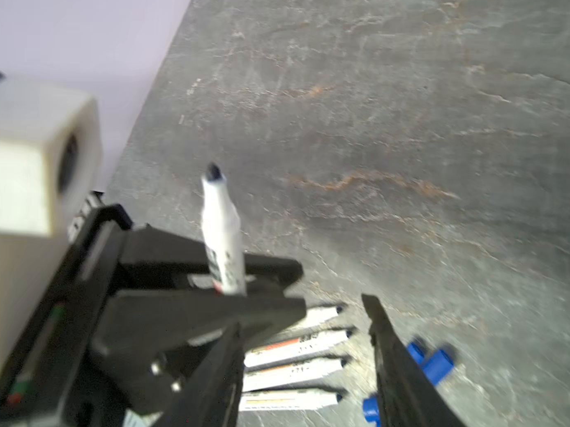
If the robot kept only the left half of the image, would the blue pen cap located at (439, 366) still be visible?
No.
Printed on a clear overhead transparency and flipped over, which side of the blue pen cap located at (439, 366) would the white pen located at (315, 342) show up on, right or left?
Right.
